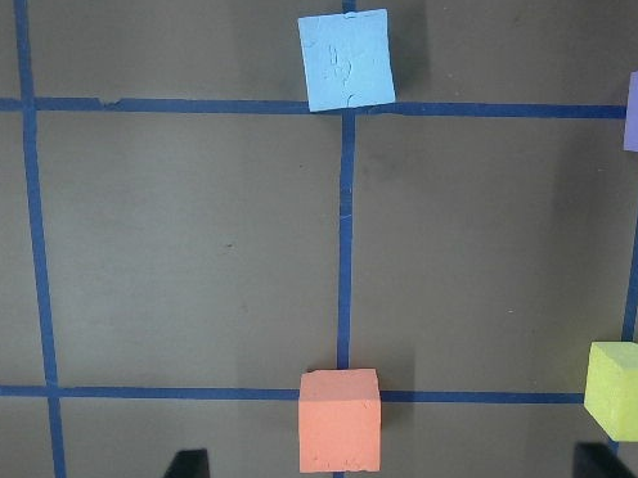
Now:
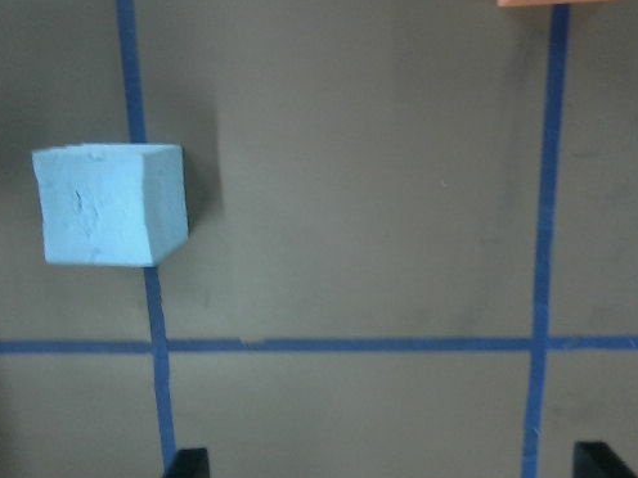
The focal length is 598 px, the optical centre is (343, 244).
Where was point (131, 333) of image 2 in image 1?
[3, 92]
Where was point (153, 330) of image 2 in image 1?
[23, 88]
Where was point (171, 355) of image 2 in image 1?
[38, 113]
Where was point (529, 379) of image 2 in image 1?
[341, 140]
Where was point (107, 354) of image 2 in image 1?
out of view
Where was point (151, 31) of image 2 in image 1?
out of view
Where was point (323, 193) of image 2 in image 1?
out of view
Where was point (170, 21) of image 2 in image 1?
out of view
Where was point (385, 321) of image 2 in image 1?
[222, 85]
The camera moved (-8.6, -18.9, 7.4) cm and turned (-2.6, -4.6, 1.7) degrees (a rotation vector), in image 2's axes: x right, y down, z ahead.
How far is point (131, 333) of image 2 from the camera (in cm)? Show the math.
In image 1: (3, 92)
Lens distortion: small
Without the rotation = (3, 92) rotated by (2.6, 4.6, -1.7) degrees = (56, 79)
Disparity in y = 79 - 333 = -254 px
Pixels from centre = 79 - 244 = -165 px
Depth = (focal length * move down - pixels from centre * move ahead) / disparity = (598 * (-18.9) - (-165) * 7.4) / (-254) = (-11302.2 - (-1221)) / (-254) = -10081.2 / (-254) = 39.7 cm
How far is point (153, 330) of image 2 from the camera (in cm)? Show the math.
In image 1: (23, 88)
Lens distortion: small
Without the rotation = (23, 88) rotated by (2.6, 4.6, -1.7) degrees = (74, 74)
Disparity in y = 74 - 330 = -256 px
Pixels from centre = 74 - 244 = -170 px
Depth = (focal length * move down - pixels from centre * move ahead) / disparity = (598 * (-18.9) - (-170) * 7.4) / (-256) = (-11302.2 - (-1258)) / (-256) = -10044.2 / (-256) = 39.2 cm
